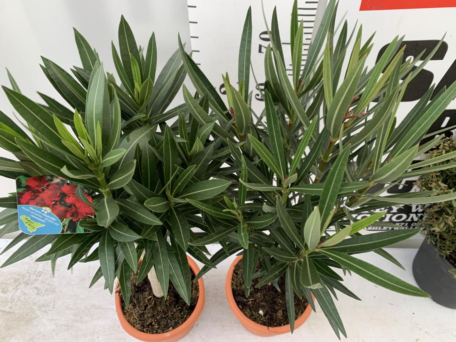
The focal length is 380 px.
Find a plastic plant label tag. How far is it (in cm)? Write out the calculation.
Position in the image: (51, 205)
Opposite edges: (17, 199), (93, 212)
Size in pixels = √((93 - 17)² + (212 - 199)²) = 77 px
True size ≈ 10.5 cm
Depth = focal length · true size / size in pixels = 380 · 10.5 / 77 = 51.8 cm
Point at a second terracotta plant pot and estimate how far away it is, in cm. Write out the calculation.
Position in the image: (249, 322)
Opposite edges: (225, 290), (288, 332)
Size in pixels = √((288 - 225)² + (332 - 290)²) = 76 px
True size ≈ 16.0 cm
Depth = focal length · true size / size in pixels = 380 · 16.0 / 76 = 80.0 cm
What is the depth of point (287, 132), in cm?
63.5
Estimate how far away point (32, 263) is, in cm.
101.5
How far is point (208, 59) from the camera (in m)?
0.840
